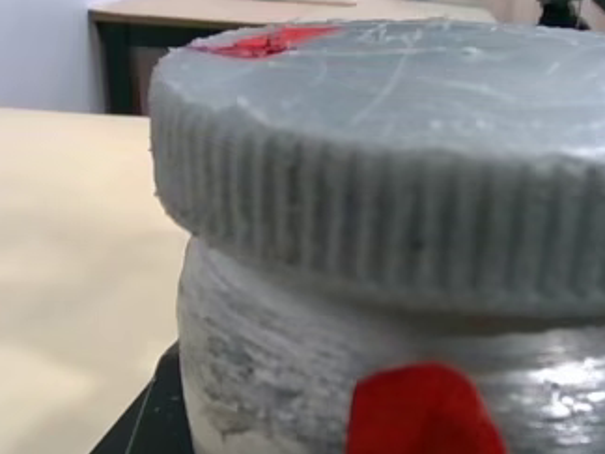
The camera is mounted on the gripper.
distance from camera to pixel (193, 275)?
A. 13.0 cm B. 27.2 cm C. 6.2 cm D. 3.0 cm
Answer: C
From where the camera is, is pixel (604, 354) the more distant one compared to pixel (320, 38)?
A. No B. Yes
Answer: A
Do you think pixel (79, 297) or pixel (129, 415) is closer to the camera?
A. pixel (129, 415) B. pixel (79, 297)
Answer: A
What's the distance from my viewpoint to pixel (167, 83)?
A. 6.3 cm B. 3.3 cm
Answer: A
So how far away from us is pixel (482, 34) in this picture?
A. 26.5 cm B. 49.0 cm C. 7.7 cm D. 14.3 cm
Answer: C
